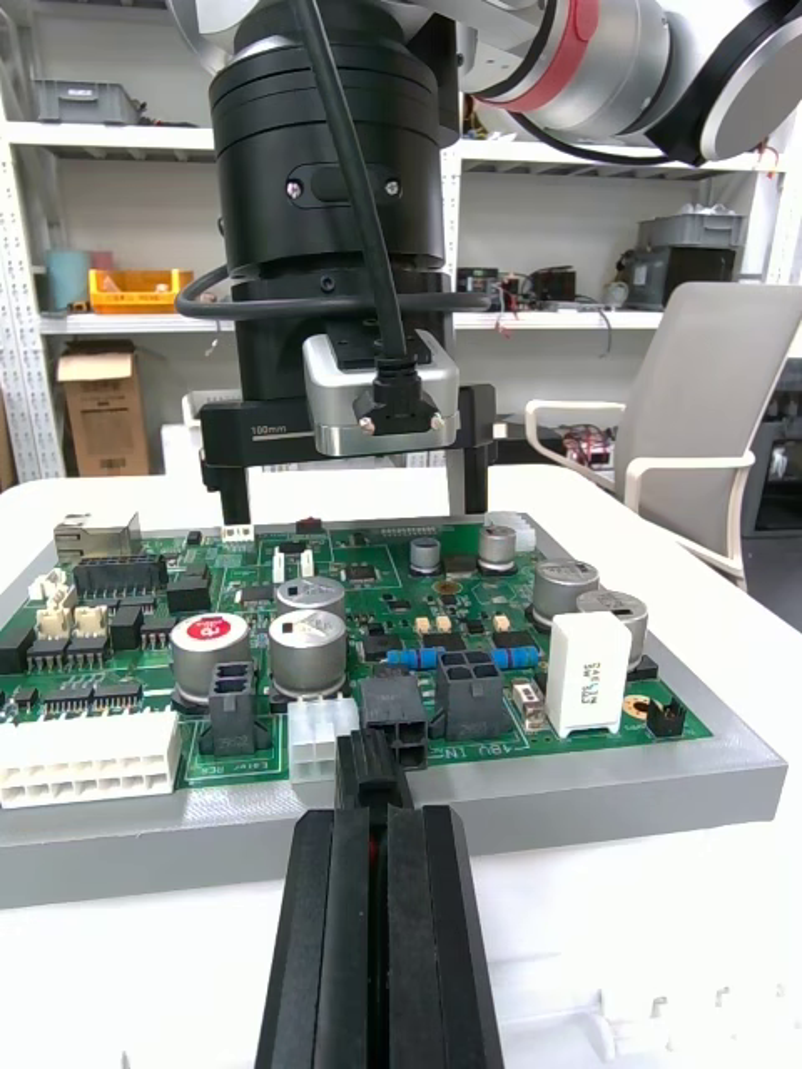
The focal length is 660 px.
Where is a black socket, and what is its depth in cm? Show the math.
Location: (395, 694)
Edge pixels: (361, 727), (427, 716)
Size in the image = sqrt((427 - 361)^2 + (727 - 716)^2) = 67 px
Physical size: about 1.4 cm
Distance = focal length * physical size / size in the image = 660 * 1.4 / 67 = 13.8 cm
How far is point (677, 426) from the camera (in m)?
1.331
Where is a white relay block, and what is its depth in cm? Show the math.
Location: (585, 668)
Edge pixels: (585, 730), (591, 613)
Size in the image = sqrt((591 - 585)^2 + (730 - 613)^2) = 117 px
Physical size: about 2.8 cm
Distance = focal length * physical size / size in the image = 660 * 2.8 / 117 = 15.8 cm
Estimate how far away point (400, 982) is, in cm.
7.5
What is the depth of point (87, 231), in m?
2.461
